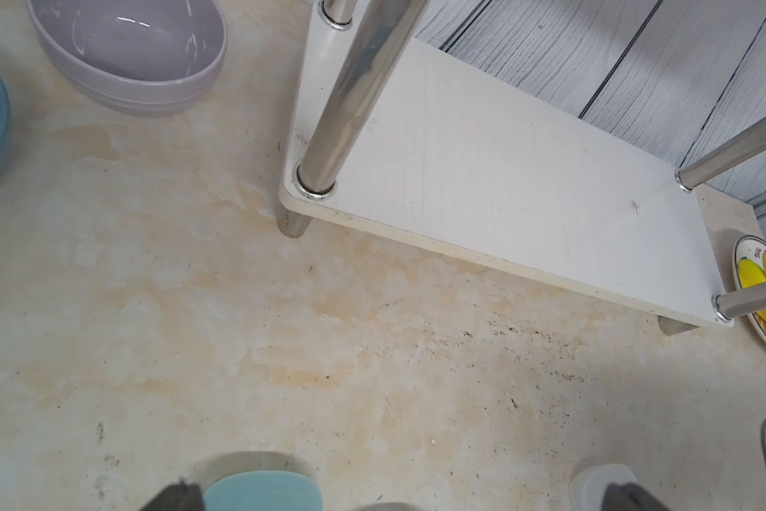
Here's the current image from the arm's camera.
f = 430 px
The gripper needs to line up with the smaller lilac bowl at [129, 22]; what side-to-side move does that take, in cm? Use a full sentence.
The off-center distance of the smaller lilac bowl at [129, 22] from the gripper centerline is 19.3 cm left.
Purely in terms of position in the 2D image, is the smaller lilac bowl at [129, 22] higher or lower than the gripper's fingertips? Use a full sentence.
The smaller lilac bowl at [129, 22] is higher in the 2D image.
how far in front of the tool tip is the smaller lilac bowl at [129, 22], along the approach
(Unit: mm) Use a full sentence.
Moving straight along its axis, the tool tip reaches the level of the smaller lilac bowl at [129, 22] after 293 mm.
